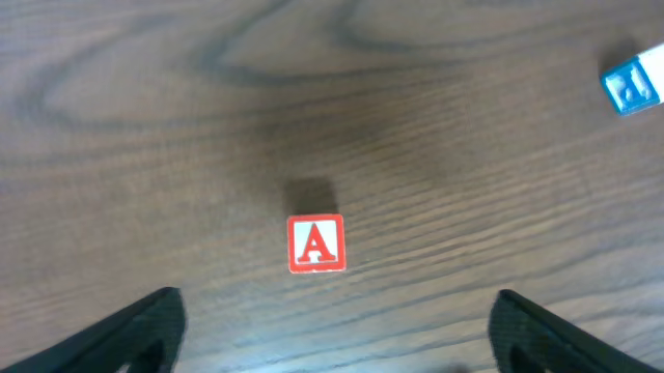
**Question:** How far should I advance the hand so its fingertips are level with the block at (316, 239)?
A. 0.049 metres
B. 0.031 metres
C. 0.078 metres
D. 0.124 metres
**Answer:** C

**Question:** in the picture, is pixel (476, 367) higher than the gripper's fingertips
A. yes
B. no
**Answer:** B

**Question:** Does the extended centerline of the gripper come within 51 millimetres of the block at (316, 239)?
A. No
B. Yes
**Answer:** B

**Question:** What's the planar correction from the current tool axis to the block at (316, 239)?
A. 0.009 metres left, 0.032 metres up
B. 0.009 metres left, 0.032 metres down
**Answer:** B

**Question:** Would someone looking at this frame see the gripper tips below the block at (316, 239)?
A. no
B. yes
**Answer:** B

